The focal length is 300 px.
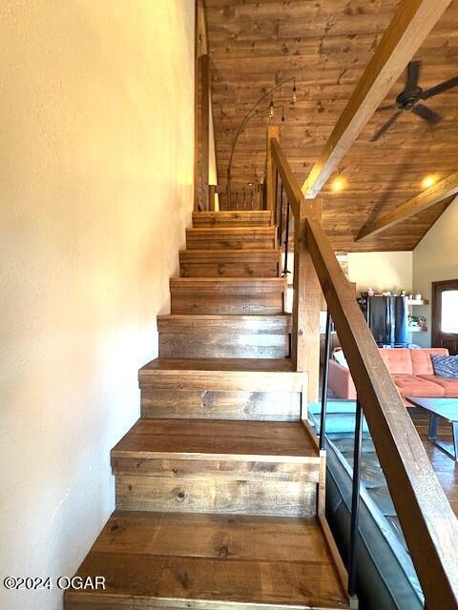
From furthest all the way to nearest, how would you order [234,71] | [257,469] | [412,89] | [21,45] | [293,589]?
[234,71], [412,89], [257,469], [293,589], [21,45]

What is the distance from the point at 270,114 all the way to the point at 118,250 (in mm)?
4455

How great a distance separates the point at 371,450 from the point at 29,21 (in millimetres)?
2987

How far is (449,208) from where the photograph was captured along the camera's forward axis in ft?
20.5

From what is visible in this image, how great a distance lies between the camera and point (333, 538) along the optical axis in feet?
3.19

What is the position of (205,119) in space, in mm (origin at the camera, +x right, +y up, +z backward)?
(-271, 2151, -3461)

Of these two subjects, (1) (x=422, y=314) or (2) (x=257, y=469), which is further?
(1) (x=422, y=314)

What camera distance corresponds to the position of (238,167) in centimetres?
563

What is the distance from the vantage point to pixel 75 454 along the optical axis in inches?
34.7

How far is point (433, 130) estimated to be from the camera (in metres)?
4.74

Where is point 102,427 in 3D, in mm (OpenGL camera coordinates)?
(-438, -425, -1035)

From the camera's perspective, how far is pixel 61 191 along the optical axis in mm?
809

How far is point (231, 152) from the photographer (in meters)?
5.31

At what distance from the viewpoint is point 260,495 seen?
1.08m

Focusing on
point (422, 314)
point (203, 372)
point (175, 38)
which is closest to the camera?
point (203, 372)

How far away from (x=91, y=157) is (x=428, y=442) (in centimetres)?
379

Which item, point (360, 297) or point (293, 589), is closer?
point (293, 589)

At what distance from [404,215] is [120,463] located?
580 centimetres

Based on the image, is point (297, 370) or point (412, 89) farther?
point (412, 89)

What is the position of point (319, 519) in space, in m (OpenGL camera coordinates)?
(0.31, -0.75, -1.04)

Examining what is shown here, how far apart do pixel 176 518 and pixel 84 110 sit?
139 cm

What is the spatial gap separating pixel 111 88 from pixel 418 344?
26.5 feet

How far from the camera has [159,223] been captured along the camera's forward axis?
1790 mm
